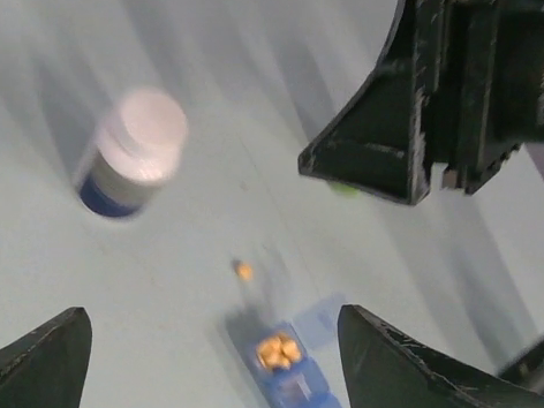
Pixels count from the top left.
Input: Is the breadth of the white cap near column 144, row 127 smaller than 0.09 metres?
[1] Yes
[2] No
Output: 1
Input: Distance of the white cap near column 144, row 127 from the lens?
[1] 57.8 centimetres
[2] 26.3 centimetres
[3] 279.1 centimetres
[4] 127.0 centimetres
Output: 2
